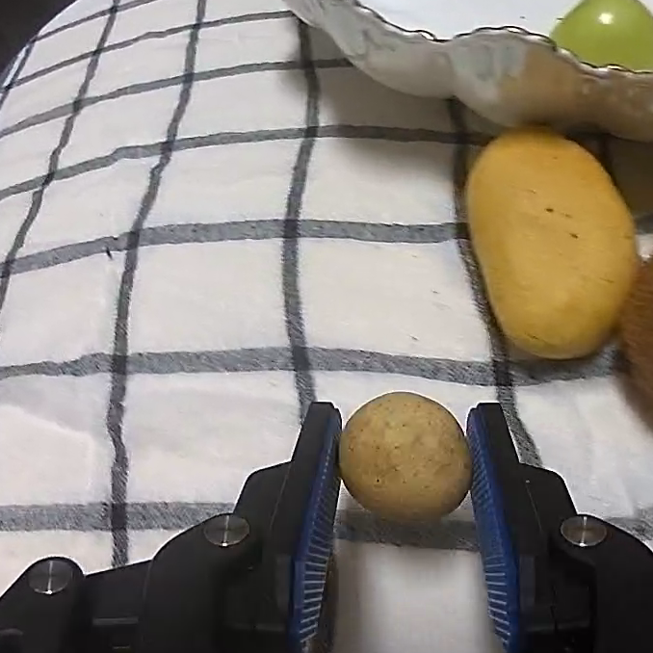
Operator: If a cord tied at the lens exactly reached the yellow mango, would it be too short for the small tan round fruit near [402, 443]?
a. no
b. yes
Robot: a.
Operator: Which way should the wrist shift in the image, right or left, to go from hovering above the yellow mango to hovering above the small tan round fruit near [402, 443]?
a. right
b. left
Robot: b.
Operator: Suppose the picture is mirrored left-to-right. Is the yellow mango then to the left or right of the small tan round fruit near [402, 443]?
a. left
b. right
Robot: a.
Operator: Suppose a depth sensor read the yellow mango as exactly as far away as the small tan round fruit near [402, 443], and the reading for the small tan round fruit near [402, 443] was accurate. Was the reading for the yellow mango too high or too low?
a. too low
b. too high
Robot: a.
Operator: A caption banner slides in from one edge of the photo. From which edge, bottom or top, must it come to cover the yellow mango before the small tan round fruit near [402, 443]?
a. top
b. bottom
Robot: a.
